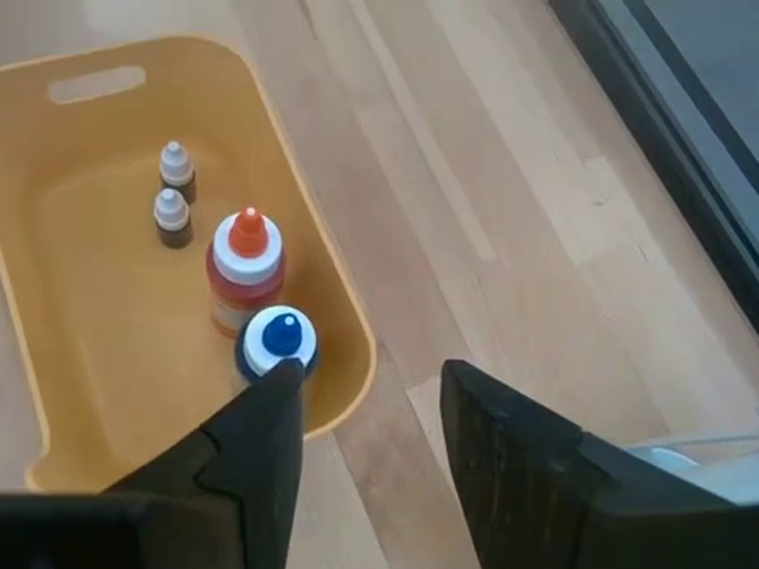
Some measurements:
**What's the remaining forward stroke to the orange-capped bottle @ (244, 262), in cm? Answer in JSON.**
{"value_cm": 11.5}

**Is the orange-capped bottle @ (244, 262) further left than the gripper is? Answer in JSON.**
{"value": true}

